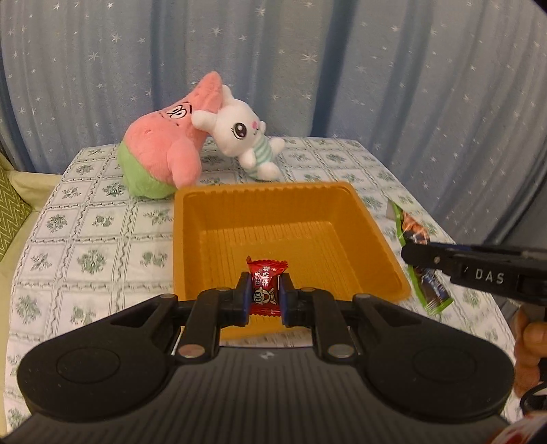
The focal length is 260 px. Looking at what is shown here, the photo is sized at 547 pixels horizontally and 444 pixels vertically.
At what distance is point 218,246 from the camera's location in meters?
0.364

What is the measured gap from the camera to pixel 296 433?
0.035 metres

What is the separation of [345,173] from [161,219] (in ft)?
1.331

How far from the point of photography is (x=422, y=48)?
21.61 inches

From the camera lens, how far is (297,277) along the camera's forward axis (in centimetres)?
34.3

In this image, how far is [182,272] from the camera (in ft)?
0.830

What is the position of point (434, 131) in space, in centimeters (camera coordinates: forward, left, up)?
(70.4, -57.7, 29.3)

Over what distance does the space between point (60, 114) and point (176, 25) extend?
539 millimetres

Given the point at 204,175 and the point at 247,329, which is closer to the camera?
the point at 247,329

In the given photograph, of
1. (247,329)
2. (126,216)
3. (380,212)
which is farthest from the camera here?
(380,212)

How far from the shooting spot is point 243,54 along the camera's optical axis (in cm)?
59.6

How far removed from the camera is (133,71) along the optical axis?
0.594 metres

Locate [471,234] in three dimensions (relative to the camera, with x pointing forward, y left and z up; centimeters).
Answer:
(99.4, -105.2, -9.3)

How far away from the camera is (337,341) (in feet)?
0.212

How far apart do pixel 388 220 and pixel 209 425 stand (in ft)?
1.605

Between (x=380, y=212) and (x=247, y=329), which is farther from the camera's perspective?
(x=380, y=212)

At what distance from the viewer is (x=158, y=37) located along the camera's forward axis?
570 mm

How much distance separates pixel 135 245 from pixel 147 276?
0.060 meters

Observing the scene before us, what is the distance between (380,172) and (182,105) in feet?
1.579

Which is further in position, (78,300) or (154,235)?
(154,235)

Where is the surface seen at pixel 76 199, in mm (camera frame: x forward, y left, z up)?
(392, 366, 32)

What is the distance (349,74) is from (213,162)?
0.467 metres

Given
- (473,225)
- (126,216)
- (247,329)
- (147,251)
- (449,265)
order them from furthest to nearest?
(473,225)
(126,216)
(147,251)
(247,329)
(449,265)
